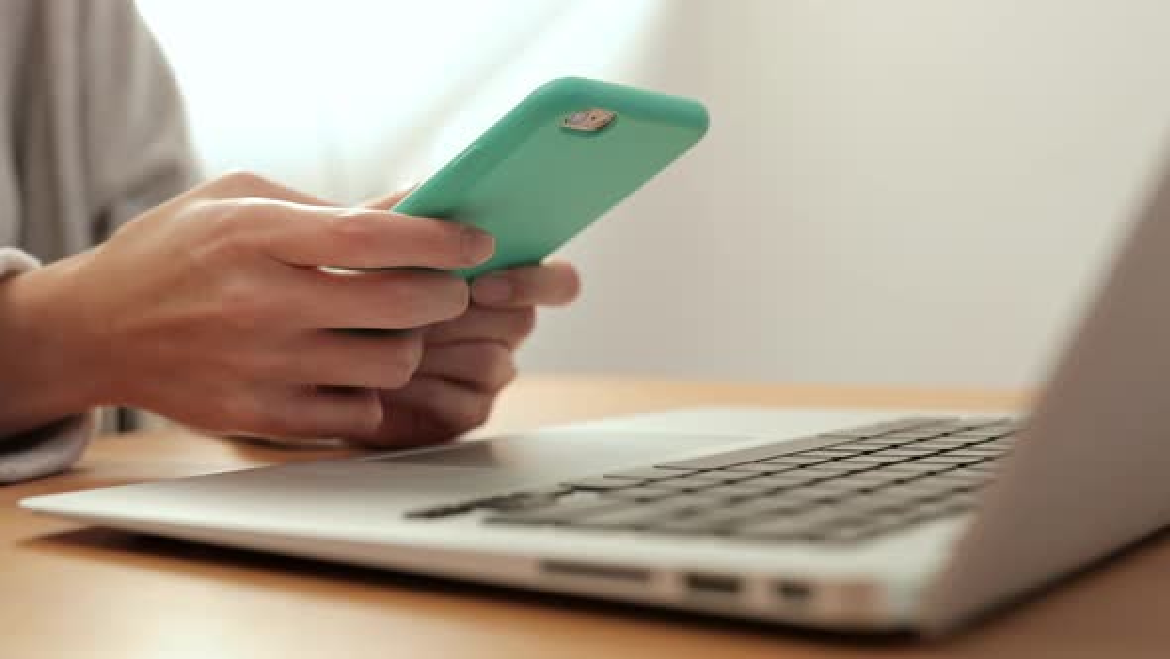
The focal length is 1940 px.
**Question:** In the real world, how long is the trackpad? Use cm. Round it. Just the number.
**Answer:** 12

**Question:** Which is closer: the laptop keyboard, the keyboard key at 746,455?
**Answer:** laptop keyboard

